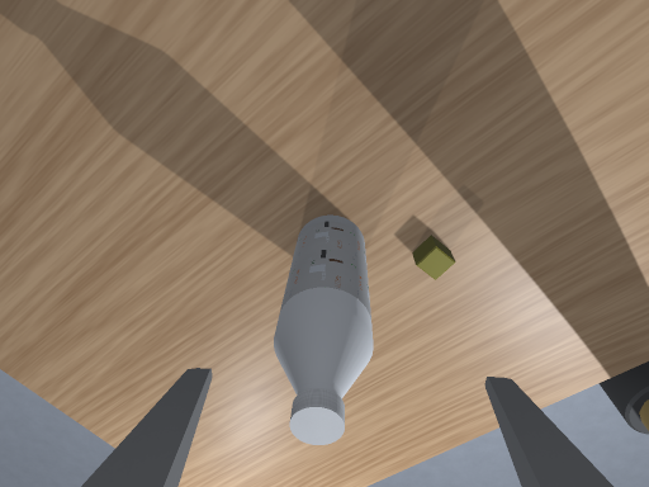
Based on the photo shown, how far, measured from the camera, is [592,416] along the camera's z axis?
171.0 cm

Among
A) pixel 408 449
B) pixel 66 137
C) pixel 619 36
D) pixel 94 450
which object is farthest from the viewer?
pixel 94 450

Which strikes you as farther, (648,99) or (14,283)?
(14,283)

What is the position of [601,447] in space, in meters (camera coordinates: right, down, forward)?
(1.192, 0.875, 1.788)

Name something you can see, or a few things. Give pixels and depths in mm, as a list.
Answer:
- bottle [325,326]: 258 mm
- block [432,258]: 385 mm

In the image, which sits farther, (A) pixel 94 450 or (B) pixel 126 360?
(A) pixel 94 450

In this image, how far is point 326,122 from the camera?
14.19 inches

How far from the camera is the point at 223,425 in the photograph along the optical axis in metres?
0.541

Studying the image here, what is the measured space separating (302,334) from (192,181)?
20.7 cm

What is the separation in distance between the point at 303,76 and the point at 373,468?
1.650 ft

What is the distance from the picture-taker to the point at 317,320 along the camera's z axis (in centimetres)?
26.1

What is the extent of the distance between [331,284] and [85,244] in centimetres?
28.7

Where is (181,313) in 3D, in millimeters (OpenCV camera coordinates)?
(-159, 78, 462)

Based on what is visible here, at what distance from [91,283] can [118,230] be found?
78mm

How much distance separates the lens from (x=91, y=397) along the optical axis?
0.529 metres

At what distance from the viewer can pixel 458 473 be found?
191.2cm

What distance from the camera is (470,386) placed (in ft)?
1.605

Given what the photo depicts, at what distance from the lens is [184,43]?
338 millimetres
